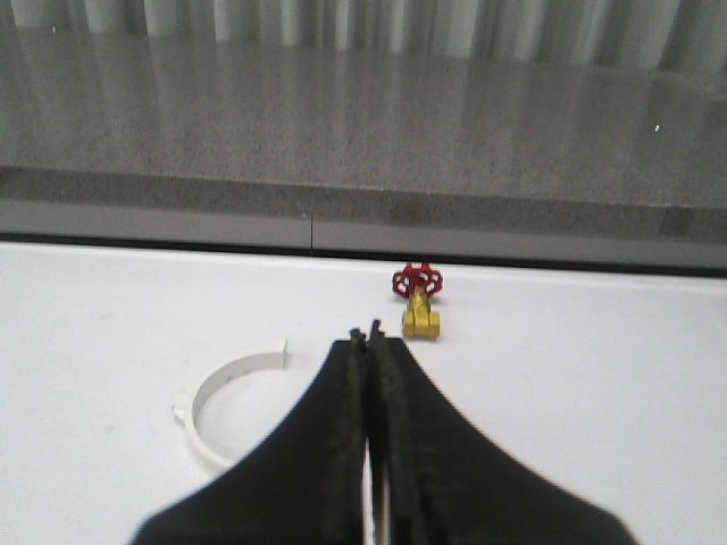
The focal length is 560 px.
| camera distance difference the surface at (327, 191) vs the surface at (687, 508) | 19.3 centimetres. |
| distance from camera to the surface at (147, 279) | 58.6 centimetres. |
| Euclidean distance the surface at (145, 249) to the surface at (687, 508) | 56.3 centimetres. |
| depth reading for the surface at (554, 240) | 62.5 centimetres. |
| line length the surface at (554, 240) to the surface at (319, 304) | 27.3 centimetres. |
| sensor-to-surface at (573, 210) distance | 59.7 centimetres. |
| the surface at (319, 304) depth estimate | 56.8 centimetres. |
